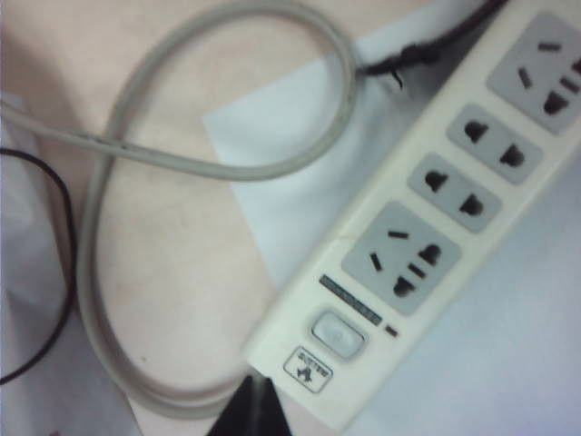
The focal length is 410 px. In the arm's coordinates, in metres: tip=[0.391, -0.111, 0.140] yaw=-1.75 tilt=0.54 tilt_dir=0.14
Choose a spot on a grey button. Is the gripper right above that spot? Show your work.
Grey button: pixel (331, 331)
Where the gripper would land: (307, 313)
Error right in the image ≈ 0.010 m
Error up in the image ≈ -0.006 m
Image right, in the arm's axes = (cos(yaw), sin(yaw)) = (cos(-1.75), sin(-1.75)) = (-0.178, -0.984)
Image up, in the arm's axes = (-sin(yaw), cos(yaw)) = (0.984, -0.178)
Move = error right × image right + error up × image up = 0.010 × (-0.178, -0.984) + (-0.006) × (0.984, -0.178) = (-0.008, -0.009) m
Target = tip + move = (0.391, -0.111) + (-0.008, -0.009) = (0.383, -0.120) m
Distance to move = √((-0.008)² + (-0.009)²) = 0.012 m
Lined up (within 0.02 m)? 0.012 < 0.02, so yes
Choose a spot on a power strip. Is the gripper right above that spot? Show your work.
Power strip: pixel (497, 135)
Where the gripper would land: (307, 313)
Error right in the image ≈ 0.069 m
Error up in the image ≈ 0.072 m
Image right, in the arm's axes = (cos(yaw), sin(yaw)) = (cos(-1.75), sin(-1.75)) = (-0.178, -0.984)
Image up, in the arm's axes = (-sin(yaw), cos(yaw)) = (0.984, -0.178)
Move = error right × image right + error up × image up = 0.069 × (-0.178, -0.984) + 0.072 × (0.984, -0.178) = (0.059, -0.081) m
Target = tip + move = (0.391, -0.111) + (0.059, -0.081) = (0.450, -0.192) m
Distance to move = √(0.059² + (-0.081)²) = 0.100 m
Lined up (within 0.02 m)? 0.100 ≥ 0.02, so no
